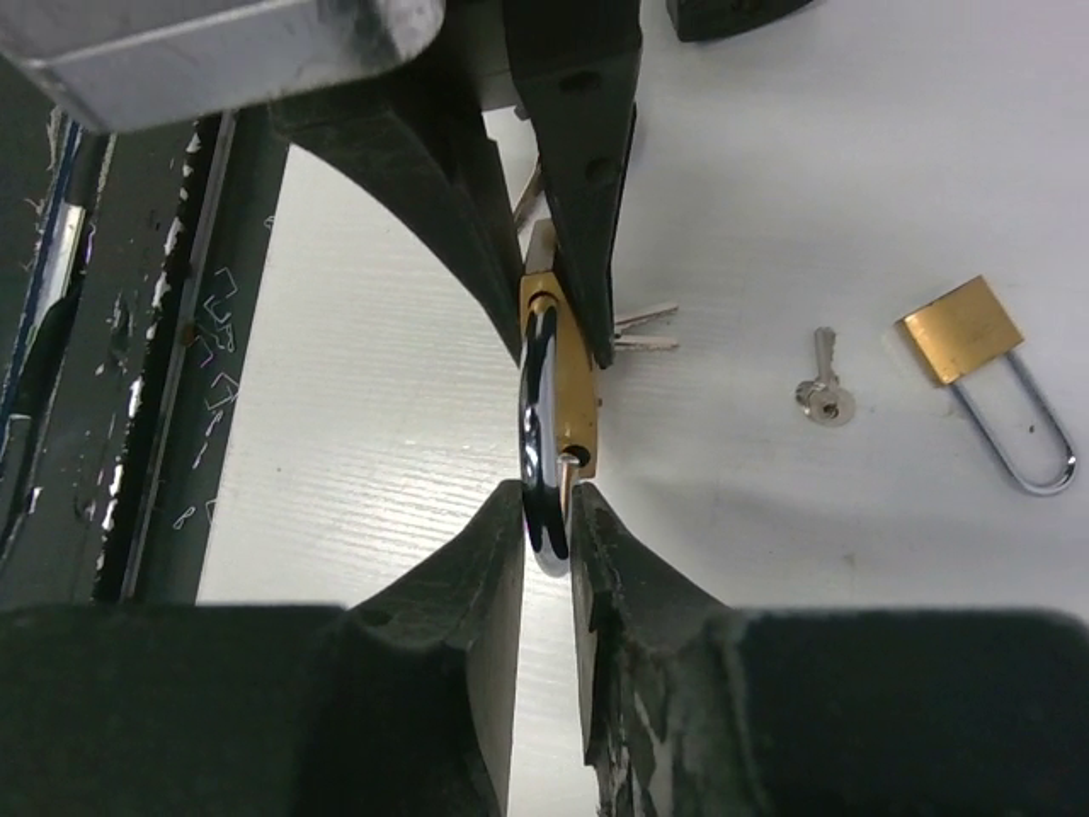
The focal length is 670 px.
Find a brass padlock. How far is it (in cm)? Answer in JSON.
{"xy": [962, 331], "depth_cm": 21.3}
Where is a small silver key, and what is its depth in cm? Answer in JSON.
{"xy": [822, 399], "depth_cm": 22.6}
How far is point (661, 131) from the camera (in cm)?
25.2
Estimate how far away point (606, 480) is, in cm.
23.8
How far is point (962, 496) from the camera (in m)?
0.218
